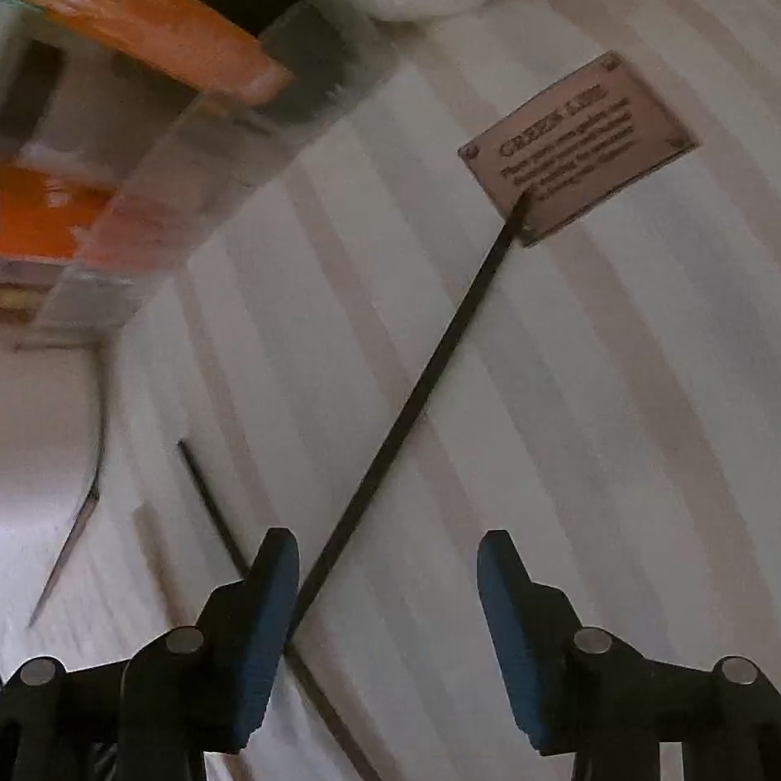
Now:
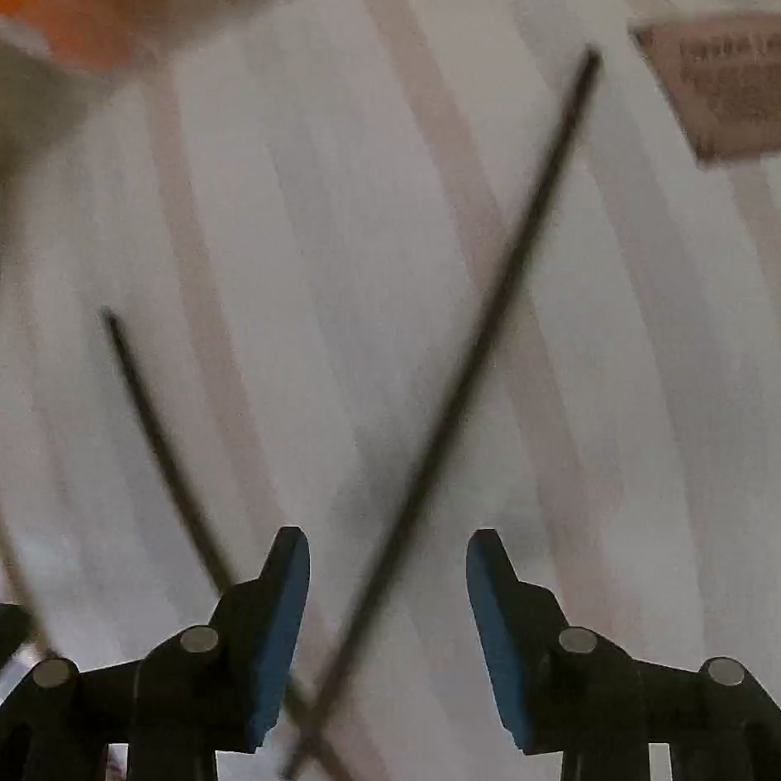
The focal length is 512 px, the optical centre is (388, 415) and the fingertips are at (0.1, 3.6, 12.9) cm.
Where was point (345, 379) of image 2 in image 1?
[315, 458]
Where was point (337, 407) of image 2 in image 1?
[319, 484]
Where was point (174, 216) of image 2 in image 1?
[206, 367]
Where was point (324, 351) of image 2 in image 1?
[300, 441]
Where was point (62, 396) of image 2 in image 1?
[157, 500]
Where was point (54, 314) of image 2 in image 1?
[145, 443]
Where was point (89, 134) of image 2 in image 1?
[148, 316]
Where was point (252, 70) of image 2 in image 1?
[230, 256]
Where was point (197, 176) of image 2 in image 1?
[214, 337]
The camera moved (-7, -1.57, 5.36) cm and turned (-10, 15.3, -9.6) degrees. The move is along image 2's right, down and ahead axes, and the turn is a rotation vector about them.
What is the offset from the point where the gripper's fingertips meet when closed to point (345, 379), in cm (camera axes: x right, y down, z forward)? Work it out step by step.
Same point in image 1: (315, 458)
Lens distortion: small
With the camera's turn undone = (315, 458) rotated by (10, -15.3, 9.6) degrees = (167, 342)
Disparity in x = 167 − 345 = -178 px
Pixels from centre = 167 − 388 = -221 px
Depth = (focal length × move right − pixels from centre × move ahead) / disparity = (512 × (-7) − (-221) × 5.36) / (-178) = (-3584 − (-1184.56)) / (-178) = -2399.44 / (-178) = 13.5 cm
Right of the camera = (x − centre x) × depth / focal length = (345 − 388) × 13.5 / 512 = -1.1 cm
Down from the camera = (y − centre y) × depth / focal length = (379 − 415) × 13.5 / 512 = -0.9 cm
From the fingertips = (right, down, depth) − fingertips = (-1.1, -0.9, 13.5) − (0.1, 3.6, 12.9) = (-1.2, -4.5, 0.6) cm
Would closing now pinch that exact spot? no
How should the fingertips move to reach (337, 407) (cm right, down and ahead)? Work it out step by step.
Same point in image 1: (319, 484)
Lens distortion: small
With the camera's turn undone = (319, 484) rotated by (10, -15.3, 9.6) degrees = (168, 371)
Disparity in x = 168 − 337 = -169 px
Pixels from centre = 168 − 388 = -220 px
Depth = (focal length × move right − pixels from centre × move ahead) / disparity = (512 × (-7) − (-220) × 5.36) / (-169) = (-3584 − (-1179.2)) / (-169) = -2404.8 / (-169) = 14.2 cm
Right of the camera = (x − centre x) × depth / focal length = (337 − 388) × 14.2 / 512 = -1.4 cm
Down from the camera = (y − centre y) × depth / focal length = (407 − 415) × 14.2 / 512 = -0.2 cm
From the fingertips = (right, down, depth) − fingertips = (-1.4, -0.2, 14.2) − (0.1, 3.6, 12.9) = (-1.5, -3.8, 1.3) cm
Would closing now pinch that exact spot? no
